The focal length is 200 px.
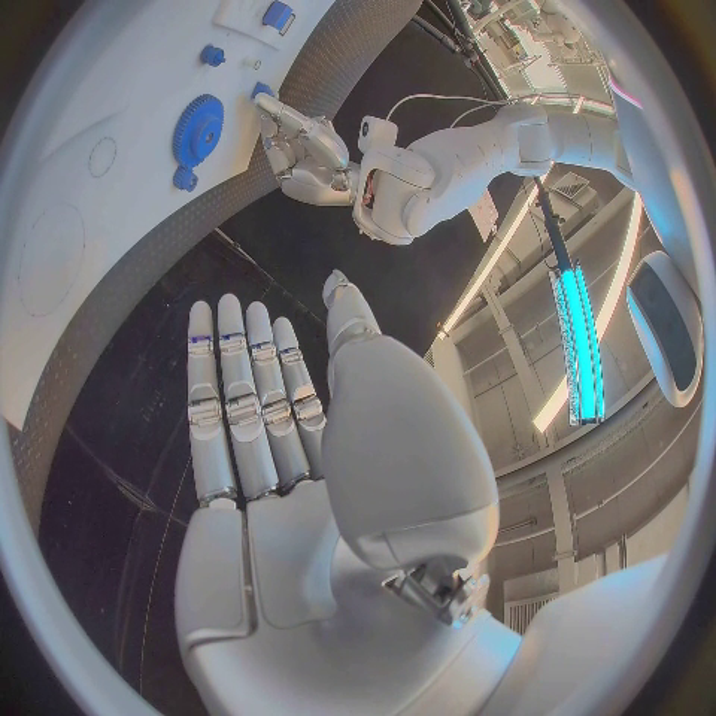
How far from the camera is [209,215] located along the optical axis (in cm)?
23.4

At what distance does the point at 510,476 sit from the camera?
1.298 meters

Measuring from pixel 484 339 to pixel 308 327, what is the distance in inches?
103.46

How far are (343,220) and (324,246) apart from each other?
13.6 cm

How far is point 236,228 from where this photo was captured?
29.58 inches

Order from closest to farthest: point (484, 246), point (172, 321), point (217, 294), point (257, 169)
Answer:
point (257, 169) < point (172, 321) < point (217, 294) < point (484, 246)

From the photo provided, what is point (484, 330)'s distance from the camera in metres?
2.544

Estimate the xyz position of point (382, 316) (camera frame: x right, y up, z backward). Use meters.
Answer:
(0.166, 0.175, -1.096)

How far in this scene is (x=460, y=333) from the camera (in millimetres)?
2779

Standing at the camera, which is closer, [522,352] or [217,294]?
[217,294]

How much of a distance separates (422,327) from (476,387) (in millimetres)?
1989

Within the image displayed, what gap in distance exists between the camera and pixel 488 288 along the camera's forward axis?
2.341m

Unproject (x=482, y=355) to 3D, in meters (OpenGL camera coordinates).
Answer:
(1.846, 0.010, -2.515)

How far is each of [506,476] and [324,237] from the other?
2005 mm

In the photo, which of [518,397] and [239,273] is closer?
[239,273]

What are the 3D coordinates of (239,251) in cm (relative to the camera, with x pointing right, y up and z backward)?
(-50.6, 37.7, -77.0)

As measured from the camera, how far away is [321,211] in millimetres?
812

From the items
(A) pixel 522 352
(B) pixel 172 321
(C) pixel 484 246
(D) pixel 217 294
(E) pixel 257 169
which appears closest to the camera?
(E) pixel 257 169

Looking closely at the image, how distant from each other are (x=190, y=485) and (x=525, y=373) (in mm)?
2658

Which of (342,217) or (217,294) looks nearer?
(217,294)

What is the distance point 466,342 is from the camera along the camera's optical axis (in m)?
2.742

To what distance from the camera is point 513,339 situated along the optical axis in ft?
6.207

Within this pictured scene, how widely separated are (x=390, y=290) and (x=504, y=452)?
233.5 centimetres
